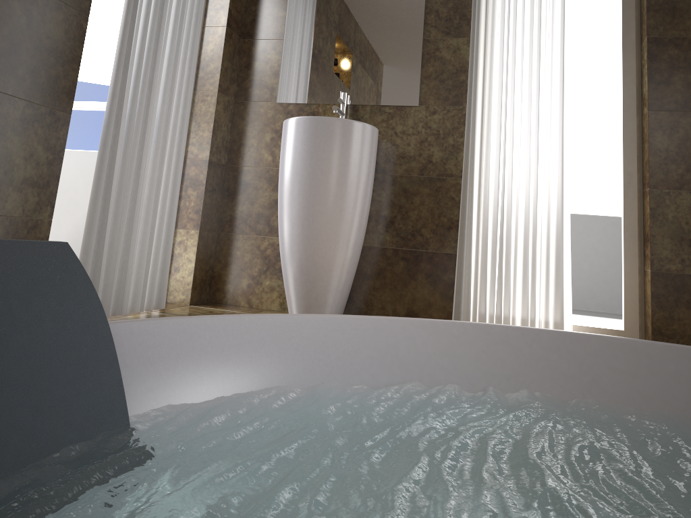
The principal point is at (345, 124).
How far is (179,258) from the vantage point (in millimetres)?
2876

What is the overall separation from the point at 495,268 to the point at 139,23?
1.86 meters

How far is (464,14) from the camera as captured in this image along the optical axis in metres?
2.98

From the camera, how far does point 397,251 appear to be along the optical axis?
2818 mm

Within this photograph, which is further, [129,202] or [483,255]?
[483,255]

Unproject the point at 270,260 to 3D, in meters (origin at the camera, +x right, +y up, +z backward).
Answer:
(-0.38, -0.69, -2.97)

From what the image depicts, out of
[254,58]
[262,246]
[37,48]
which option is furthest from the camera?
[254,58]

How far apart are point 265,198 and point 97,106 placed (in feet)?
3.30

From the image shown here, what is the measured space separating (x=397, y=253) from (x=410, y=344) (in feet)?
5.03

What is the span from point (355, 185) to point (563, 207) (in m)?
0.96

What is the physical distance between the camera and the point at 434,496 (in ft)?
2.27

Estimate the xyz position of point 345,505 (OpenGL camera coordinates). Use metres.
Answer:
(0.00, -0.42, -0.64)

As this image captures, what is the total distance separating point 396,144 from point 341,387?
185 centimetres

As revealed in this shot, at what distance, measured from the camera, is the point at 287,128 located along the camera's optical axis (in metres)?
2.68

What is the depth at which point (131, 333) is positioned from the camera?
959 mm

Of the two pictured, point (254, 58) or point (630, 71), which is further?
point (254, 58)

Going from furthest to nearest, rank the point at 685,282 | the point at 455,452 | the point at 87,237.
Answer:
1. the point at 685,282
2. the point at 87,237
3. the point at 455,452

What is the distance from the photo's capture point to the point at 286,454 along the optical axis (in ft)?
2.54

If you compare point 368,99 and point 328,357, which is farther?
point 368,99

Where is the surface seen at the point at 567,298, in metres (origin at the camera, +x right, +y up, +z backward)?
(0.98, -0.77, -2.58)

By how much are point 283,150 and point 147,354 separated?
5.74 feet

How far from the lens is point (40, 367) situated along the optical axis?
75 centimetres

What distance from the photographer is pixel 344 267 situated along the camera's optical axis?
256cm
